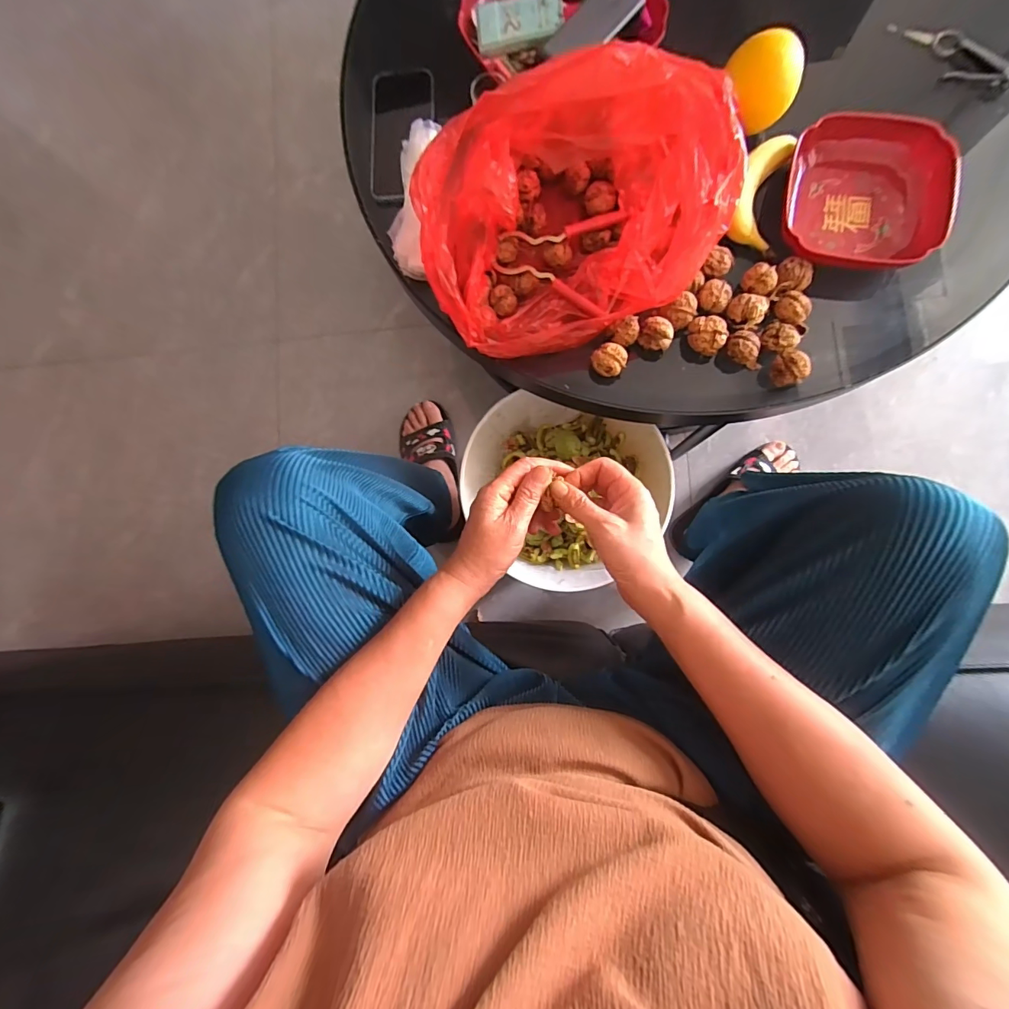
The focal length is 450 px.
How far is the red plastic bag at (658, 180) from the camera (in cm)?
43.6
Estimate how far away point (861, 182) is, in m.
0.449
